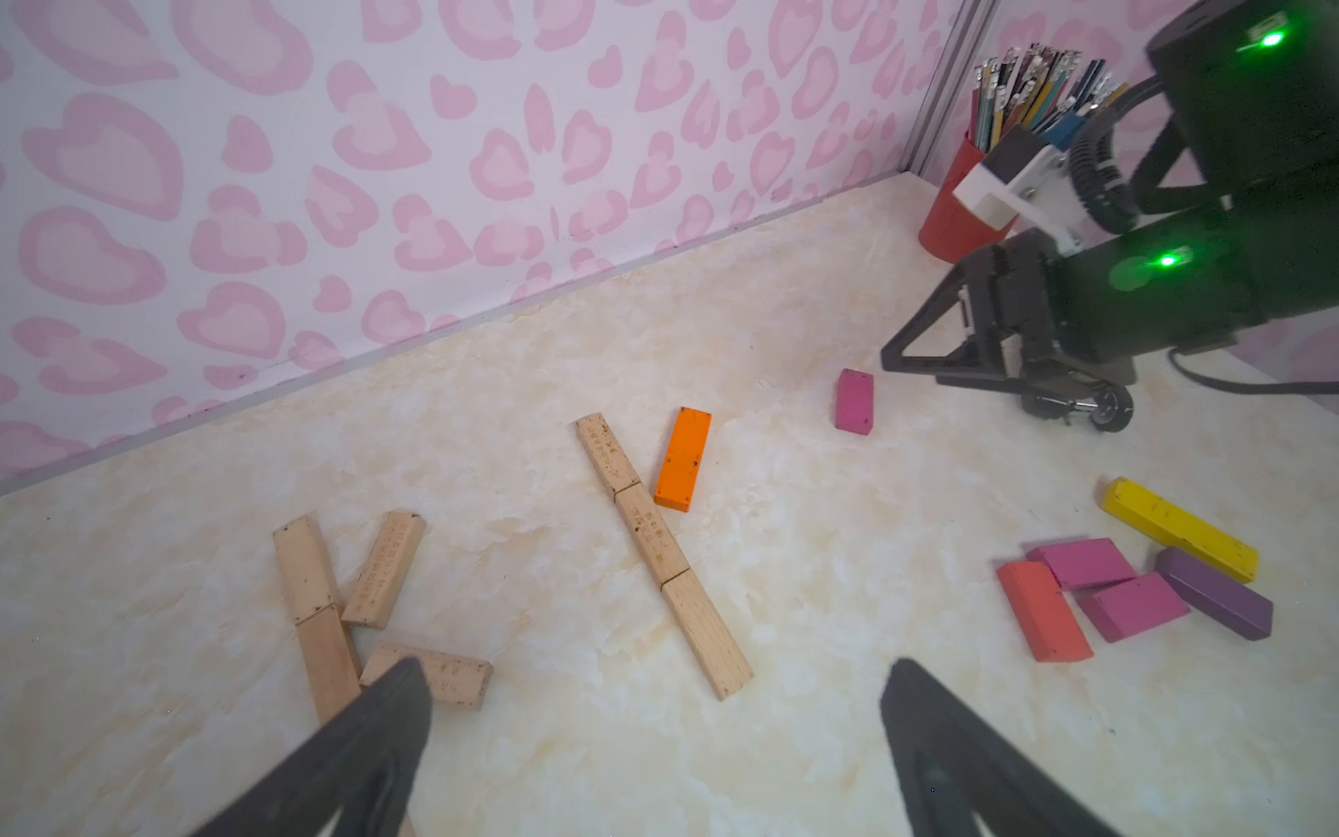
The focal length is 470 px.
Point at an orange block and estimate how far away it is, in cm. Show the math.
Location: (676, 483)
Edge pixels: (670, 507), (696, 410)
Apparent size = √((696 - 670)² + (507 - 410)²) = 100 px
Real size ≈ 8.7 cm
Distance = focal length × real size / apparent size = 470 × 8.7 / 100 = 40.9 cm
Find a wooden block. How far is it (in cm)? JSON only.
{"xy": [369, 608], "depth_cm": 31.4}
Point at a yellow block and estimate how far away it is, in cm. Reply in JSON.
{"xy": [1169, 524], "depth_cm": 36.0}
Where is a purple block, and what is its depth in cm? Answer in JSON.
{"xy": [1206, 588], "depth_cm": 33.1}
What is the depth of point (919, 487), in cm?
39.2
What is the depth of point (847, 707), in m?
0.30
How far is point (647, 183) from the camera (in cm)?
54.1
